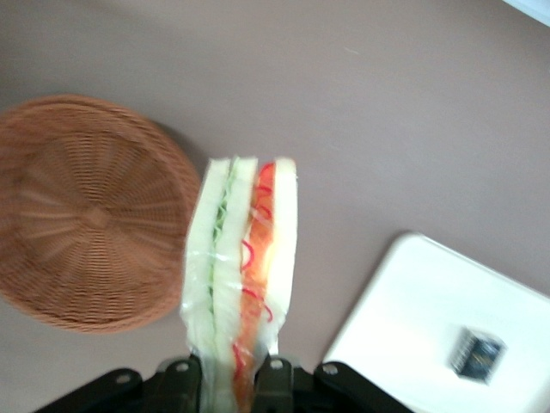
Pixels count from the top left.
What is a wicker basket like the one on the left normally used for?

Holding or serving food

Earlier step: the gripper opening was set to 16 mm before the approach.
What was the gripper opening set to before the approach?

It was set to 16 mm.

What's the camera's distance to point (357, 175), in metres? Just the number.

0.454

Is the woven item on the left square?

No, the woven item is round.

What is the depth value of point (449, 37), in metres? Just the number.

0.420

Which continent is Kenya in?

Kenya is in Africa.

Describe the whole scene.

A black gripper at the bottom of the view is at a wrapped sandwich with green and orange-red filling. A round brown wicker basket is on the left, and a flat white object with a small dark square on it is on the right. They are all on a plain grey surface.

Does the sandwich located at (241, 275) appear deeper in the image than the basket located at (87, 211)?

No

